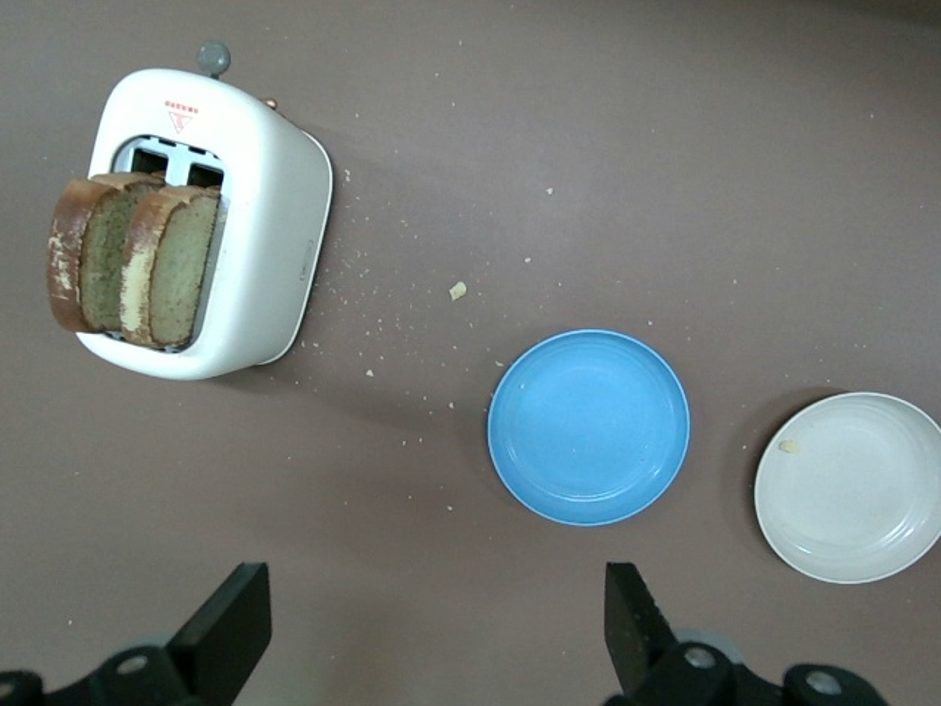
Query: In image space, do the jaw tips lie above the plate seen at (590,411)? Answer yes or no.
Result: No
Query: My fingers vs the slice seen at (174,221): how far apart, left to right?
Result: Left: 17.8 cm
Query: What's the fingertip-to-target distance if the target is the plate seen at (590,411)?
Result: 43.0 cm
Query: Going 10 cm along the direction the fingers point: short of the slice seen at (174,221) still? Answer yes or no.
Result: Yes
